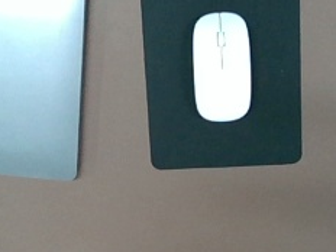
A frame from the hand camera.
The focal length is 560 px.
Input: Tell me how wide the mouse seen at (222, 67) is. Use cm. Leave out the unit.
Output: 5.8
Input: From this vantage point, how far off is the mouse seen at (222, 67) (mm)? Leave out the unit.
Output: 574
